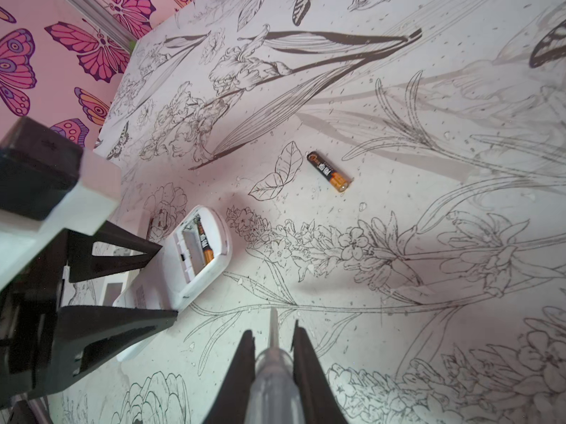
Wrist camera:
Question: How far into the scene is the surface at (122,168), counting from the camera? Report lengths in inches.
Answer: 16.4 inches

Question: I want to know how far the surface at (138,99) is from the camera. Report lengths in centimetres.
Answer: 47.7 centimetres

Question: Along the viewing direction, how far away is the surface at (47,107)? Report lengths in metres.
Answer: 0.512 metres

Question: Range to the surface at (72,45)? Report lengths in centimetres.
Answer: 54.6 centimetres

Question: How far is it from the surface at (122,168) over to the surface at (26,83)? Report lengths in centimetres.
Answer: 32.9 centimetres

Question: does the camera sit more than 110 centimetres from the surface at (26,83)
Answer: nope

